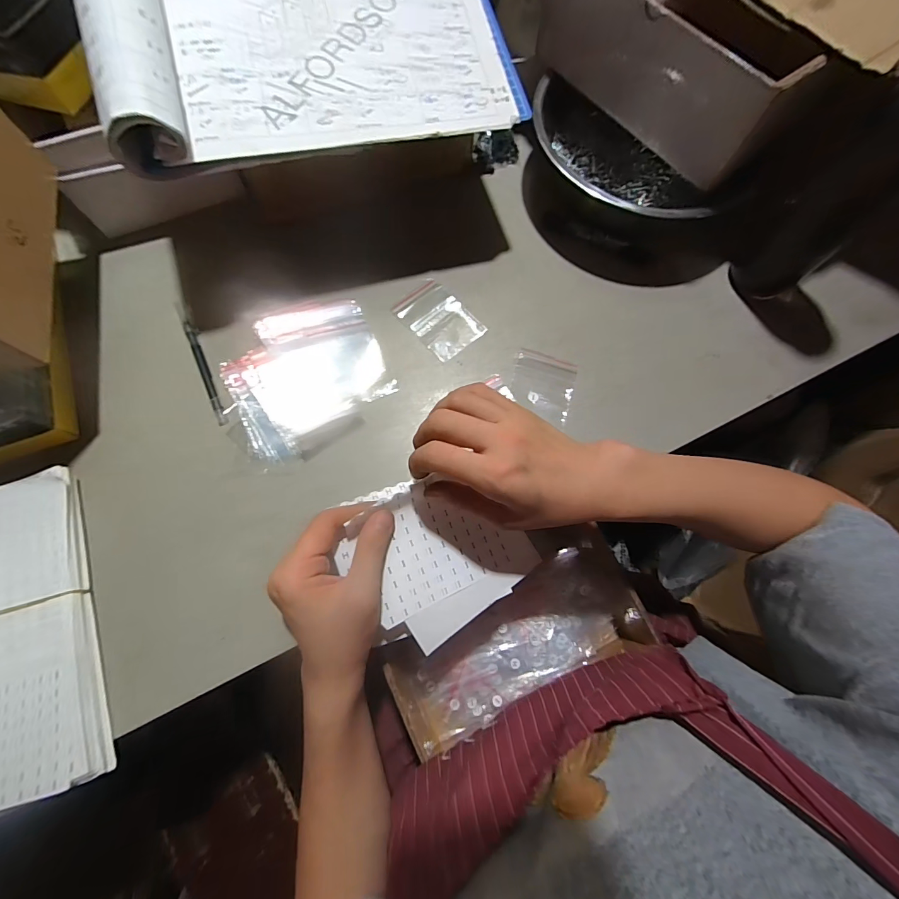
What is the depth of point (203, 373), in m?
0.380
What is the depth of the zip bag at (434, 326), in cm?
40.6
